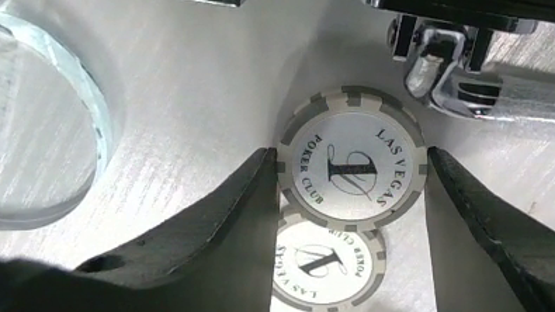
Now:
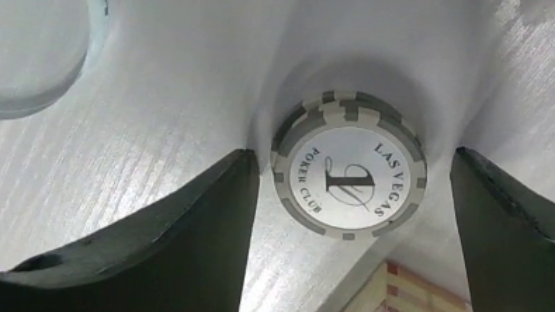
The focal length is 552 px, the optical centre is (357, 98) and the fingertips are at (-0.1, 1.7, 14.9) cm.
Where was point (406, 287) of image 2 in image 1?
out of view
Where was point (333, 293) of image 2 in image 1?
out of view
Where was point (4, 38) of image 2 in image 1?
[20, 160]
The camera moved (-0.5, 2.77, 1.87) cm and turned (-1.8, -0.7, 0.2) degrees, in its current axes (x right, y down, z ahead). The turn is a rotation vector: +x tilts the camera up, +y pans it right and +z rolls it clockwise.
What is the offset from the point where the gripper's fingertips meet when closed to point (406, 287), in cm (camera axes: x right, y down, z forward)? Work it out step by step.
Same point in image 1: out of view, so can't triangulate
Depth ≈ 16.2 cm
Right of the camera = (x − centre x) × depth / focal length = (406 − 357) × 16.2 / 552 = 1.4 cm
Down from the camera = (y − centre y) × depth / focal length = (287 − 98) × 16.2 / 552 = 5.5 cm
From the fingertips = (right, down, depth) − fingertips = (1.4, 5.5, 16.2) − (-0.1, 1.7, 14.9) = (1.5, 3.8, 1.3) cm
Between the fingers? no
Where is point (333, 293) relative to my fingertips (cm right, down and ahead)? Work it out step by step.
Same point in image 1: out of view, so can't triangulate
Depth ≈ 17.3 cm
Right of the camera = (x − centre x) × depth / focal length = (333 − 357) × 17.3 / 552 = -0.8 cm
Down from the camera = (y − centre y) × depth / focal length = (293 − 98) × 17.3 / 552 = 6.1 cm
From the fingertips = (right, down, depth) − fingertips = (-0.8, 6.1, 17.3) − (-0.1, 1.7, 14.9) = (-0.7, 4.4, 2.4) cm
Between the fingers? no
